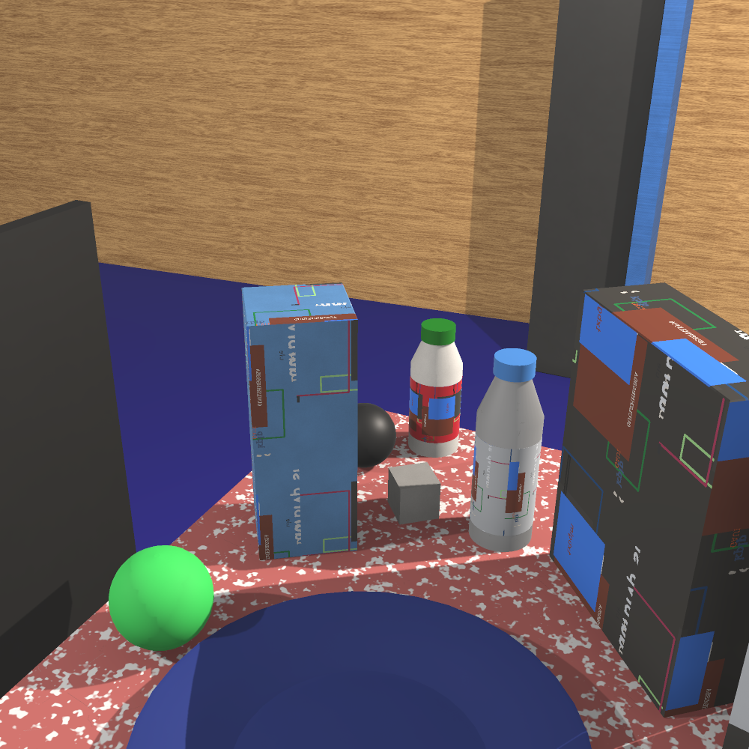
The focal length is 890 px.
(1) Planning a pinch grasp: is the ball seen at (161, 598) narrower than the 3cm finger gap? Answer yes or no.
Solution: No.
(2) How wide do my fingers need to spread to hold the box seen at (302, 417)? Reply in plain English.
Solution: Around 7.5cm across.
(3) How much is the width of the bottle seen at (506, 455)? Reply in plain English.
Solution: That'd be about 4.8cm.
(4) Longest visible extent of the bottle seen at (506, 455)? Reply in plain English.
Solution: My estimate is 15.9cm.
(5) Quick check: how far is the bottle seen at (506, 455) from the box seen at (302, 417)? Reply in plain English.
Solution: approx 15.0cm
